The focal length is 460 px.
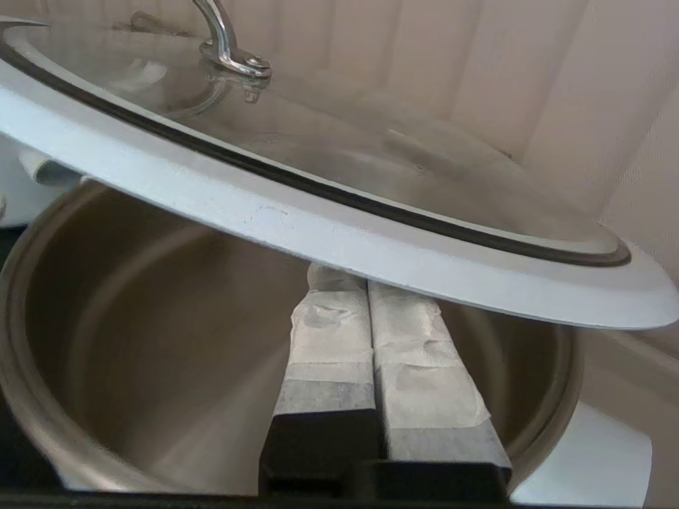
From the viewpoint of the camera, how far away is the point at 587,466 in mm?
217

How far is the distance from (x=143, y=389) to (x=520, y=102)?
36.2cm

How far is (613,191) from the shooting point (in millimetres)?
363

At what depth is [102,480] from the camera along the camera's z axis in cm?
15.9

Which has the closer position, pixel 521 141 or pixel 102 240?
pixel 102 240

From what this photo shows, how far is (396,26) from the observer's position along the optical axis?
0.421 meters

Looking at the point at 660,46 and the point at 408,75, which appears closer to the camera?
the point at 660,46

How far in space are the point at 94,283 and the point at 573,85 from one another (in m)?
0.381

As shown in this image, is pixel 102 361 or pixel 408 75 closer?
pixel 102 361

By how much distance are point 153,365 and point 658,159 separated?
0.389m

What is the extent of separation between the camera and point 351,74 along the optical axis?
476mm

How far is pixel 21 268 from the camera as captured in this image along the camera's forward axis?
24.2 cm

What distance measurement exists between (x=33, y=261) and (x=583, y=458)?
30.5 centimetres

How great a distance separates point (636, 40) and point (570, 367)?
0.237 metres

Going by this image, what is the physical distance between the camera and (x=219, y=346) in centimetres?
33.8

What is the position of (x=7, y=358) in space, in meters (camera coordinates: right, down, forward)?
(-0.148, 0.046, 0.196)

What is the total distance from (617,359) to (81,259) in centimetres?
39.8

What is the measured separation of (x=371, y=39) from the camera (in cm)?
44.3

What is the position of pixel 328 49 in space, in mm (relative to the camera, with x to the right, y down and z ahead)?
(-12, -217, 480)

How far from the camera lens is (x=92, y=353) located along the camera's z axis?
0.936ft

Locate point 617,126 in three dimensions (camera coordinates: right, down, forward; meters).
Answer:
(0.207, -0.096, 0.344)
